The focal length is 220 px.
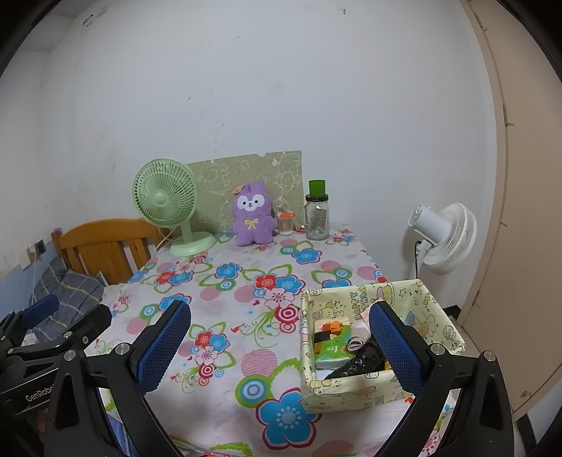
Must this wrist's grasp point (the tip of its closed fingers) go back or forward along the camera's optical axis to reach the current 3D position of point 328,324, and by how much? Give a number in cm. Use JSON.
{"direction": "forward", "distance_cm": 15.9}

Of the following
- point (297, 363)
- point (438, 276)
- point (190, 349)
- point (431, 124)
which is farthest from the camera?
point (438, 276)

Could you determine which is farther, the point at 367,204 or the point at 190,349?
the point at 367,204

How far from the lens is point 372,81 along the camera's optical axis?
1.892 ft

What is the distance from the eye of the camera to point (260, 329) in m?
0.36

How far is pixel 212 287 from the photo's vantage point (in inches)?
19.38

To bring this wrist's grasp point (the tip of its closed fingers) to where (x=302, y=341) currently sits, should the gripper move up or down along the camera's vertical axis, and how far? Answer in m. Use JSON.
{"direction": "down", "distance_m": 0.074}

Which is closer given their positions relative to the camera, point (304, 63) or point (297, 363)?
point (297, 363)

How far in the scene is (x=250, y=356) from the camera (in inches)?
12.12

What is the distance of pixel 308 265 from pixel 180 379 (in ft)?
1.30

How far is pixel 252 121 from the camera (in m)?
0.66

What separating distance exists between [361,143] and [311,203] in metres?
0.31

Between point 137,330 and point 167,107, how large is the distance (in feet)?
2.44

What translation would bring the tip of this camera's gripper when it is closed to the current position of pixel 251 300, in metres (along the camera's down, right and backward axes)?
(0.087, -0.059, -0.312)

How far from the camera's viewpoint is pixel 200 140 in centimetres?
68.0

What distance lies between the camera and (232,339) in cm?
34.2

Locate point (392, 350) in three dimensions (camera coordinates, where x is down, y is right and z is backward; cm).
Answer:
(4.9, 5.1, -7.9)

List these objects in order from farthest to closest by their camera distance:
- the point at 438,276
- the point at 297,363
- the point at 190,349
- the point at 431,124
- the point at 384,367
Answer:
1. the point at 438,276
2. the point at 431,124
3. the point at 190,349
4. the point at 297,363
5. the point at 384,367

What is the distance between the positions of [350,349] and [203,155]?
74.0 cm

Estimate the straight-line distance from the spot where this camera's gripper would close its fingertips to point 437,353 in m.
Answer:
0.09

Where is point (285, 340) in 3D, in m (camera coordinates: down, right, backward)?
(0.165, 0.010, -0.335)

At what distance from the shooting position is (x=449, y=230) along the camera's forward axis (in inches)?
23.55

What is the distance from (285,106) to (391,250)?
0.71m

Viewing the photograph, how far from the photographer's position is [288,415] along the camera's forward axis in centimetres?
21.0

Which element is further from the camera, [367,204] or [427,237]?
[367,204]

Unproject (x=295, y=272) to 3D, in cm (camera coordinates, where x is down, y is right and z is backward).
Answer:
(7.8, 3.9, -52.4)

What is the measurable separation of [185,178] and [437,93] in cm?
101.8
